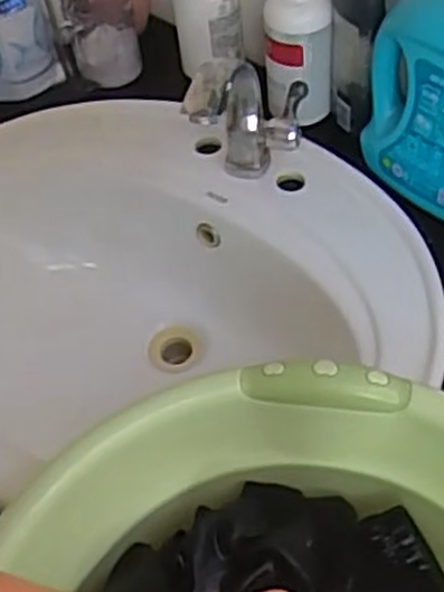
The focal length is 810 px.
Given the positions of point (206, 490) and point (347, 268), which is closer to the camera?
point (206, 490)

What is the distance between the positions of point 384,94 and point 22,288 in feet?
1.371

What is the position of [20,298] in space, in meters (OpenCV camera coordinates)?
(-0.211, 0.002, 0.868)

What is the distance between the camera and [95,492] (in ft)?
1.582

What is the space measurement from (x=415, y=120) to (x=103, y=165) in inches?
12.09

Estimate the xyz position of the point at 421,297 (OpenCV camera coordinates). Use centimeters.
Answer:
(19.3, 0.1, 78.2)

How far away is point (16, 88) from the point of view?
0.929m

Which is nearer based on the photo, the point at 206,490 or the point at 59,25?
the point at 206,490

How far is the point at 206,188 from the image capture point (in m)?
0.807

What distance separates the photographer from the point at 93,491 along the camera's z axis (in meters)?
0.481

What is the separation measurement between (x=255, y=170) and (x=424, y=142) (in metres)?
0.172

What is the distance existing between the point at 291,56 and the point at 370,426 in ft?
1.450

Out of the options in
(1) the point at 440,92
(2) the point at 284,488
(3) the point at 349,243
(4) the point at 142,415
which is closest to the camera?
(4) the point at 142,415

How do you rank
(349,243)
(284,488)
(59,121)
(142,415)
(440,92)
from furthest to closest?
(59,121), (349,243), (440,92), (284,488), (142,415)

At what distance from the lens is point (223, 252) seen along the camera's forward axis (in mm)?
827

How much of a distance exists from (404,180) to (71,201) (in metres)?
0.328

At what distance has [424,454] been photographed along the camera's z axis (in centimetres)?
49.4

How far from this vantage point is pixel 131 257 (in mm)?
849

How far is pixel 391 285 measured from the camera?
2.581 feet

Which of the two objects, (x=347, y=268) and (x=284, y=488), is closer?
(x=284, y=488)

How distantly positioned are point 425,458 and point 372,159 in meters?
0.388

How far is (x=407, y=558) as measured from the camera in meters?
0.486

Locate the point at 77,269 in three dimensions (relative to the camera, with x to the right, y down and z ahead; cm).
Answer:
(-15.0, -2.8, 85.7)
